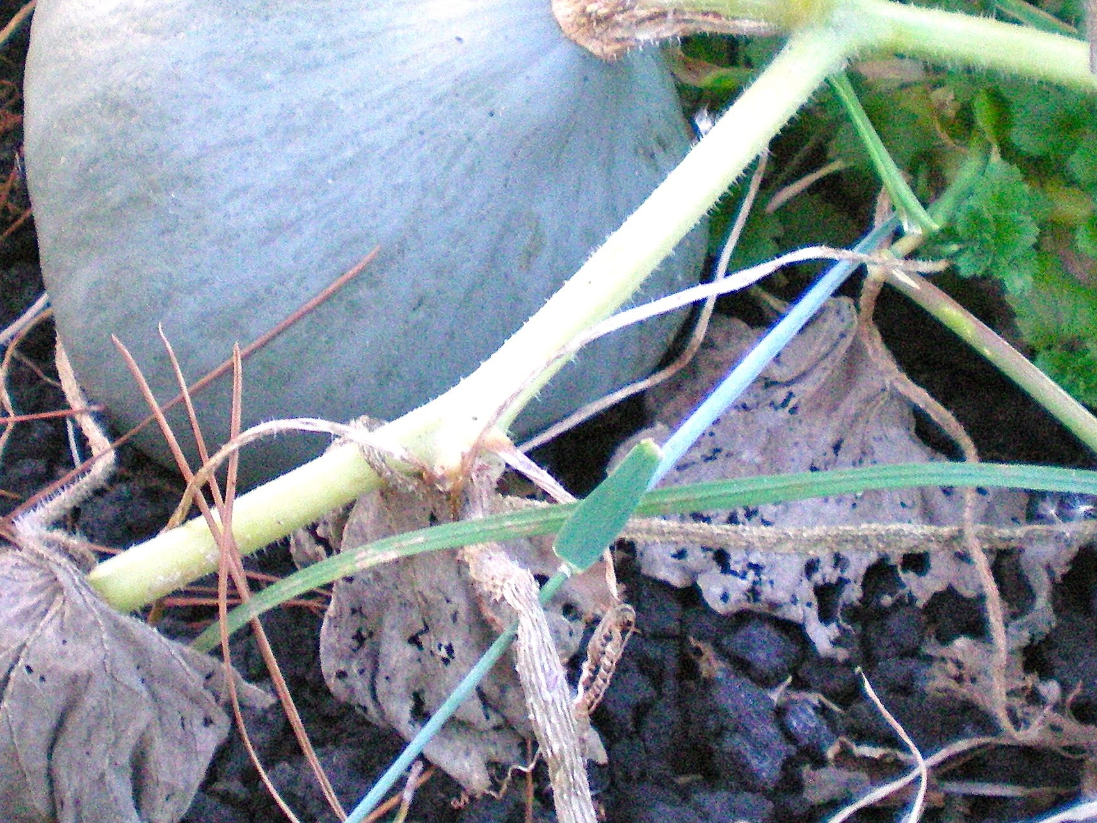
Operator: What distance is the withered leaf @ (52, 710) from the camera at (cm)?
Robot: 46.5 centimetres
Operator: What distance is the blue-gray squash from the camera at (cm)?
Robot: 50.3 centimetres
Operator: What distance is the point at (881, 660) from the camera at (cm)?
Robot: 53.9 centimetres
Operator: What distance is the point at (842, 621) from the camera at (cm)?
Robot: 54.6 centimetres
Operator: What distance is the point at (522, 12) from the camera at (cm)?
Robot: 51.4 centimetres
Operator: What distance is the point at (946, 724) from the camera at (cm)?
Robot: 52.9 centimetres
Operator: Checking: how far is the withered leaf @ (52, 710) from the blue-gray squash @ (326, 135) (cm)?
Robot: 14.8 centimetres
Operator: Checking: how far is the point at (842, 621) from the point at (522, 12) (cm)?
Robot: 18.4 centimetres
